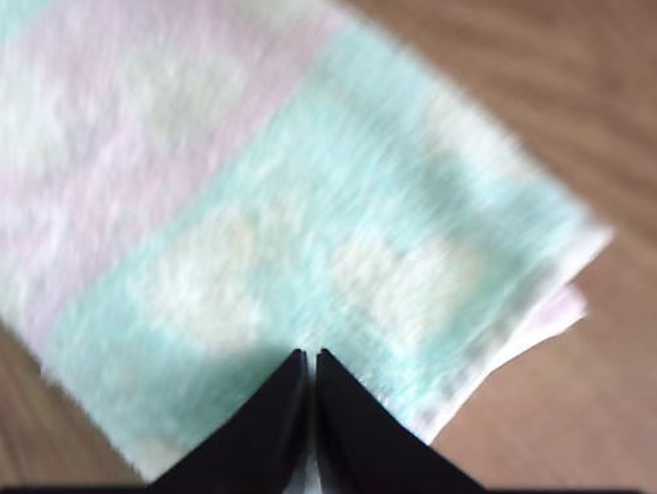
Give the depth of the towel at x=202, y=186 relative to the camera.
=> Approx. 15.8 centimetres
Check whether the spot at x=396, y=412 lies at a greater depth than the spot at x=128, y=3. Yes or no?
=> No
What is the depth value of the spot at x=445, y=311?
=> Approx. 14.5 centimetres
